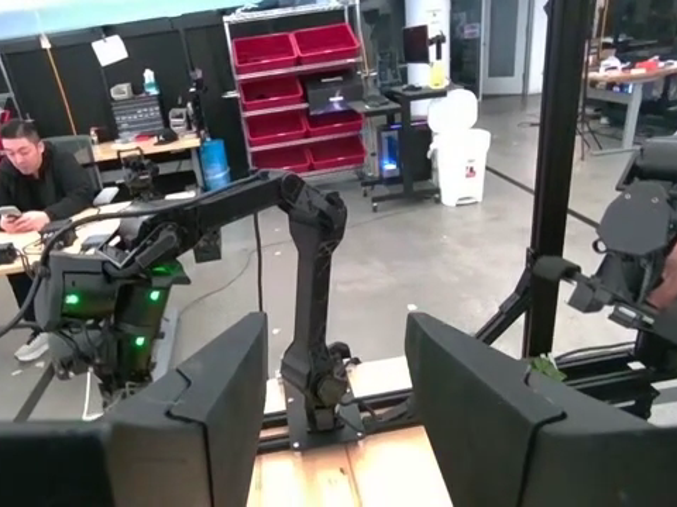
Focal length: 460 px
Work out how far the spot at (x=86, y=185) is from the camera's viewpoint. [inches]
Roughly 101.4in from the viewpoint.
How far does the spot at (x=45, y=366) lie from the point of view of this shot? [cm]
245.8cm.
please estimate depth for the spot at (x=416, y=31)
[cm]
Somewhere near 386.4cm.
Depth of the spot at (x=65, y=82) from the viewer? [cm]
I'd say 428.9cm.
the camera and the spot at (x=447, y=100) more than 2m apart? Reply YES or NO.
YES
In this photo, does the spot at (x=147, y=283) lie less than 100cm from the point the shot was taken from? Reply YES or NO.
YES
